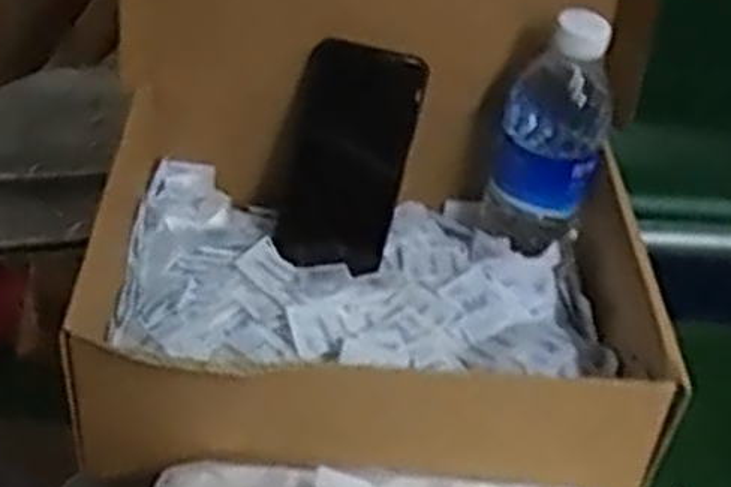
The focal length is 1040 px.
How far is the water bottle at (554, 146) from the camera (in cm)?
68.3
